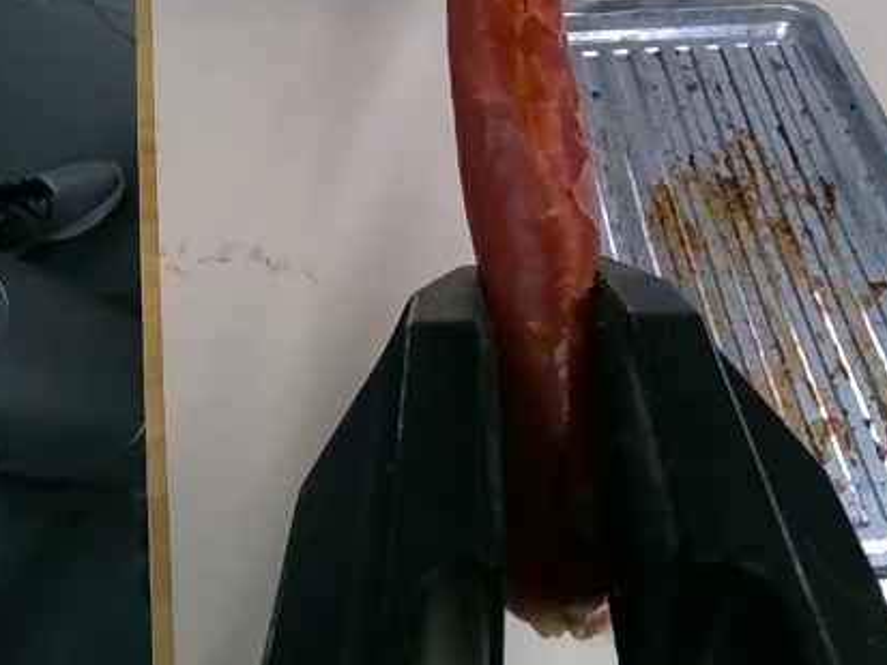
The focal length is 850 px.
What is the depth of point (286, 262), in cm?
26.6
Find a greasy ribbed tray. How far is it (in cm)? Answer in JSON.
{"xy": [757, 181], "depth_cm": 28.5}
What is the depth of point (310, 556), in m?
0.060
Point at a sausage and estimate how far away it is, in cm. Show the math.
Pixel: (518, 116)
Edge pixels: (479, 265), (598, 251)
Apparent size = √((598 - 479)² + (265 - 251)²) = 120 px
Actual size ≈ 1.2 cm
Depth = focal length × actual size / apparent size = 850 × 1.2 / 120 = 8.5 cm
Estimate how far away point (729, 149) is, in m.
0.292
